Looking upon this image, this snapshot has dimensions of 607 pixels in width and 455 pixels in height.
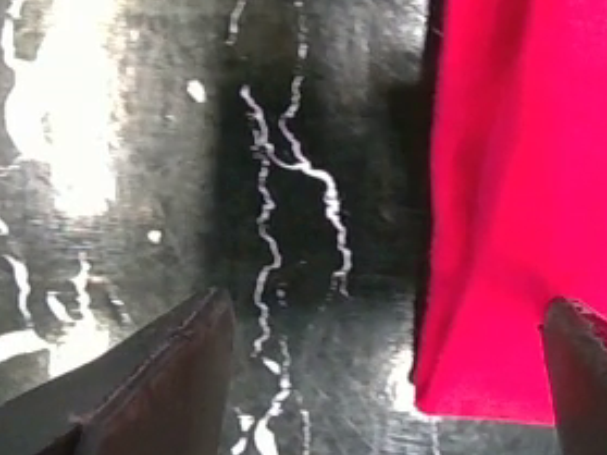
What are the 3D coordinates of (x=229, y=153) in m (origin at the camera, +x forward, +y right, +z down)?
(0.168, -0.014, -0.014)

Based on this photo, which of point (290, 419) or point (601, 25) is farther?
point (290, 419)

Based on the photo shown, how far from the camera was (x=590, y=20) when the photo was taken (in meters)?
0.149

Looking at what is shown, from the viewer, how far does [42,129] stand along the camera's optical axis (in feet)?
0.547

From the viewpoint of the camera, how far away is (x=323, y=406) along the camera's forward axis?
0.183m

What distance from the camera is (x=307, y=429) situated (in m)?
0.184

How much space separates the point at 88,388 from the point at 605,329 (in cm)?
7.4

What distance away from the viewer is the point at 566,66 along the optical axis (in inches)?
5.98

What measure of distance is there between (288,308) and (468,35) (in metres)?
0.066

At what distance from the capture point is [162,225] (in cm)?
17.2

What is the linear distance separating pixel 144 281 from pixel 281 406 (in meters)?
0.039

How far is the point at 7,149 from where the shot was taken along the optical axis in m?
0.168

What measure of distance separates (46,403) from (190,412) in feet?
0.097

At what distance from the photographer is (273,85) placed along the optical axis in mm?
164

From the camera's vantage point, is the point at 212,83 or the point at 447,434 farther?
the point at 447,434

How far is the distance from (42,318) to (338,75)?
0.077 metres

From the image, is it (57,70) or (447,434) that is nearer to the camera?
(57,70)

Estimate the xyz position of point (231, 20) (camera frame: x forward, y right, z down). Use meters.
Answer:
(0.161, -0.013, -0.039)

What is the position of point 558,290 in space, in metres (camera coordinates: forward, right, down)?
(0.164, 0.051, 0.013)

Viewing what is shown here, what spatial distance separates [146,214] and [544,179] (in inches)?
3.06

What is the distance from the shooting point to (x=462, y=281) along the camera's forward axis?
0.168 m
